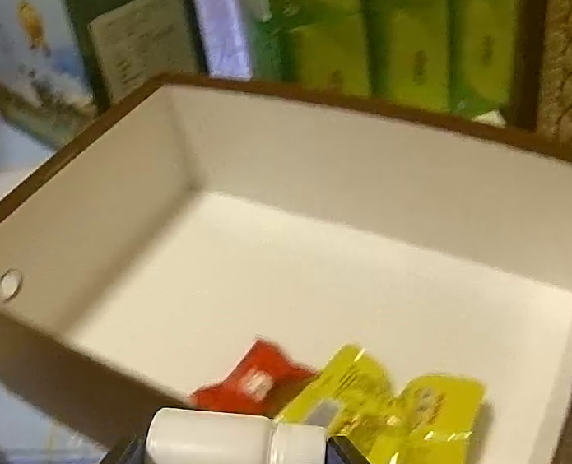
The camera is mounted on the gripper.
(1) What's the spatial distance between the spot at pixel (402, 224) and the spot at pixel (473, 412) in m? Just the number.
Solution: 0.172
(2) At what distance from the camera does the spot at pixel (149, 2) appear in m? Just the number.
Solution: 0.487
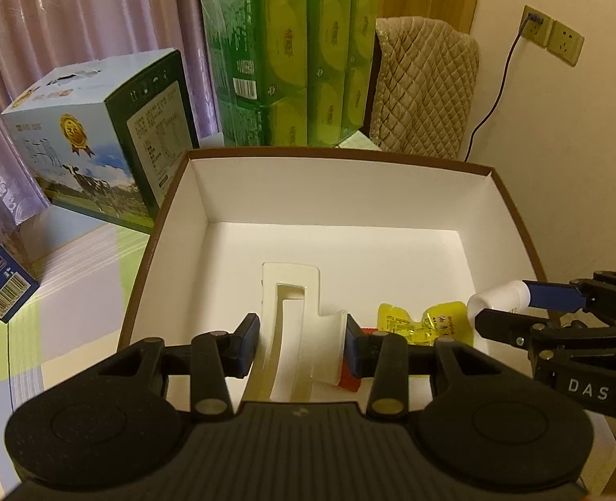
(3) What's the spatial distance between the spot at pixel (226, 191) and the spot at pixel (202, 102) in m? Just the number.
Solution: 1.061
(4) At what distance from the camera does the spot at pixel (480, 86) appear in m? Just the number.
Solution: 0.654
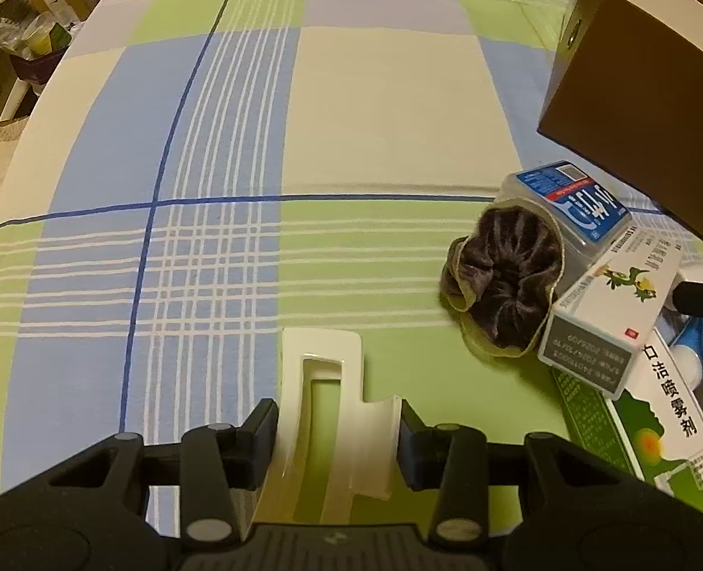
(5) What's the spatial distance between the spot at pixel (194, 358) and the spot at pixel (193, 79) in m? Just the number.
Solution: 0.200
(6) At what distance from the camera does the spot at pixel (652, 380) appear in m? Just the number.
Solution: 0.153
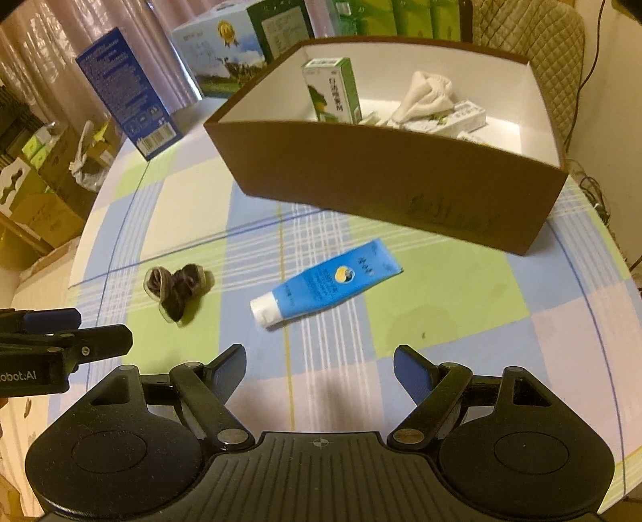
(7) What's the spatial distance between the spot at pixel (531, 102) and the spot at pixel (471, 331) in m? Just the number.
Solution: 0.296
(8) At what distance from the camera does the spot at pixel (313, 23) appear in m? Just the number.
Solution: 0.439
